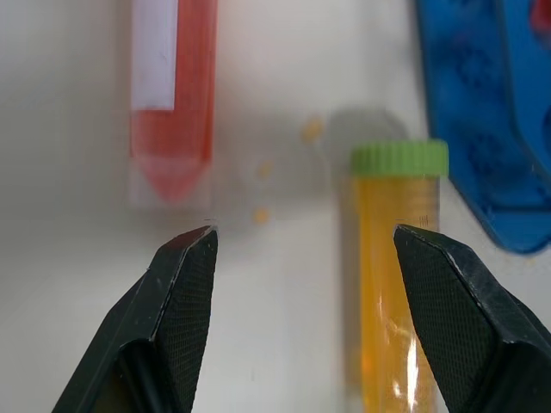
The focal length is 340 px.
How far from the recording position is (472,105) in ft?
0.462

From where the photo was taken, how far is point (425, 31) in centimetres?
14.0

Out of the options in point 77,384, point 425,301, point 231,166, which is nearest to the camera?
point 77,384

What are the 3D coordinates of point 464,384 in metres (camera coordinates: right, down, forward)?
(0.038, 0.036, 0.067)

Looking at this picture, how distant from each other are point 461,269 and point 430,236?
1.6cm

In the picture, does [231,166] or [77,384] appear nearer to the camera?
[77,384]

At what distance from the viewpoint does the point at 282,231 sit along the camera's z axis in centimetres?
14.0

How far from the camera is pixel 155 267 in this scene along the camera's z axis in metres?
0.073

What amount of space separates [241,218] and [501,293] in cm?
9.3

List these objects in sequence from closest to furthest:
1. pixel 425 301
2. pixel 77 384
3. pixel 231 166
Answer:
1. pixel 77 384
2. pixel 425 301
3. pixel 231 166

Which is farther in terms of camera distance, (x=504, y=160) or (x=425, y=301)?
(x=504, y=160)

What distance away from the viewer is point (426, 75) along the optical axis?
144 millimetres

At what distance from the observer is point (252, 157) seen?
137 mm

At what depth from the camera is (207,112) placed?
12.6cm

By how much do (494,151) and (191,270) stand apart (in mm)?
135

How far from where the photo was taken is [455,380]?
70mm

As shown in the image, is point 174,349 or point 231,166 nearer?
point 174,349

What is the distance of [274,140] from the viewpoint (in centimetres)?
13.9

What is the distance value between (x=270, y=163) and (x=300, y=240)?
0.111 ft

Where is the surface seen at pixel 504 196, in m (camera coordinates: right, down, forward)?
(0.098, -0.005, 0.146)

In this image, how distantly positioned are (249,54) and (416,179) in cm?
8.2

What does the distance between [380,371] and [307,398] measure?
3.4 centimetres

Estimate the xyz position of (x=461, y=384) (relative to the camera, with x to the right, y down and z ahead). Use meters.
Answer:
(0.037, 0.036, 0.068)
